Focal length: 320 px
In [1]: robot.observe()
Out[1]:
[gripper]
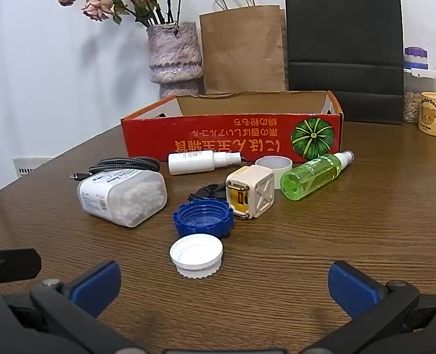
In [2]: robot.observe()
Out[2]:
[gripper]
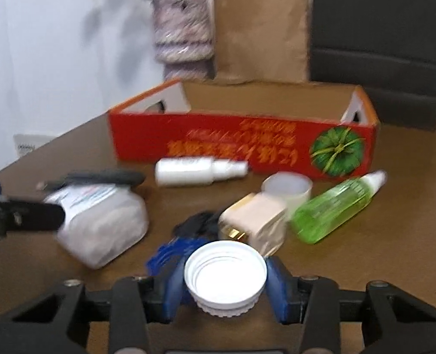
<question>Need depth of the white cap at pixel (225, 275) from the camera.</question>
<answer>13.4 centimeters</answer>
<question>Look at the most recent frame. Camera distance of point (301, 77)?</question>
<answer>60.5 centimeters</answer>
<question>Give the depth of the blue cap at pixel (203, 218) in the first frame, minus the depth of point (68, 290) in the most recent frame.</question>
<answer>20.7 centimeters</answer>
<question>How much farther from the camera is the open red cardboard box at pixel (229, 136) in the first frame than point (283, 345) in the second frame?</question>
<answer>27.5 centimeters</answer>
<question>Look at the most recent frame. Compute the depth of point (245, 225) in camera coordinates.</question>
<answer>21.5 centimeters</answer>
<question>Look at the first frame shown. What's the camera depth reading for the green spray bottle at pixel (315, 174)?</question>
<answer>33.4 centimeters</answer>
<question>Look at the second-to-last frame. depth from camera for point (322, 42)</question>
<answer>60.3 centimeters</answer>
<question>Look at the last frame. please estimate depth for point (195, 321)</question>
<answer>18.9 centimeters</answer>
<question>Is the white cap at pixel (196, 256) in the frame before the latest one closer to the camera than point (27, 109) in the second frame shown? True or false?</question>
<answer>true</answer>
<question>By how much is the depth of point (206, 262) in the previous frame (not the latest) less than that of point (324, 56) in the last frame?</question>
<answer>30.4 centimeters</answer>
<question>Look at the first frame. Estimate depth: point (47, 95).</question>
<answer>103.6 centimeters</answer>
